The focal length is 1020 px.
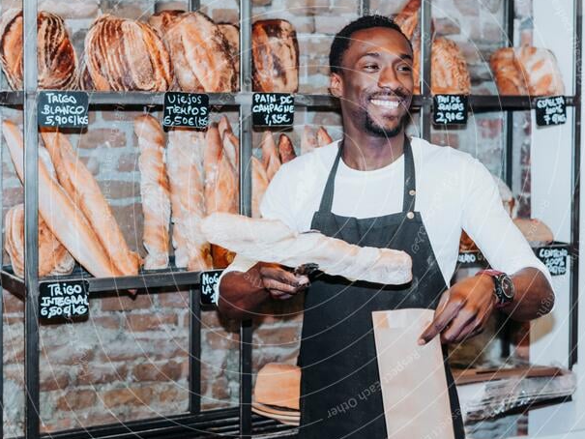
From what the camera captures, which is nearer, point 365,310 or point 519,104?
point 365,310

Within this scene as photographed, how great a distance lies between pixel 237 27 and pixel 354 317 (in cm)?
76

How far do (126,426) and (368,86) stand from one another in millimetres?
981

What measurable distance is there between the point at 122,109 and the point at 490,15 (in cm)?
114

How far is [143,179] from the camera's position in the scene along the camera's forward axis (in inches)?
92.0

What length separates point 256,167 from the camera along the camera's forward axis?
2413 millimetres

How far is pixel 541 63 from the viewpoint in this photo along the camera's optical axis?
270 centimetres

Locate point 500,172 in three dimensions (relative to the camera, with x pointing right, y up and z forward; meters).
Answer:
(0.61, 0.14, 3.00)

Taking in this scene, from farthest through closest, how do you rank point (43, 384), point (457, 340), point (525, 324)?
point (525, 324)
point (43, 384)
point (457, 340)

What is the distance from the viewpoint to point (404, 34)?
7.91 feet

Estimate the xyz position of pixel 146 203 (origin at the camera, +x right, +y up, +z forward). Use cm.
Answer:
(-33, 4, 233)

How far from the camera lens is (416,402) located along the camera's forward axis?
2.09 meters

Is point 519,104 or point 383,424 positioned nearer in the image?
point 383,424

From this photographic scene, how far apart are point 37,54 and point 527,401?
1.52 meters

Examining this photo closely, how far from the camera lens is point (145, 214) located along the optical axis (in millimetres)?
2332

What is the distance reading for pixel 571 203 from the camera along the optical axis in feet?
9.02

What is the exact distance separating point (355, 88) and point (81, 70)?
1.98 ft

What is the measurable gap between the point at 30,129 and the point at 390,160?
0.76 metres

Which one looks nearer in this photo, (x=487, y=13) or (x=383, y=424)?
(x=383, y=424)

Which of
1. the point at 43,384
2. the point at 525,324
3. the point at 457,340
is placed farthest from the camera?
the point at 525,324

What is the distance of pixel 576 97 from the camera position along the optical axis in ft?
8.93

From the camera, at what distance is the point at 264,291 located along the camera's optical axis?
2170 millimetres

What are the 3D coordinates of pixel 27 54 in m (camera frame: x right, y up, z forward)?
(-0.54, 0.33, 2.08)
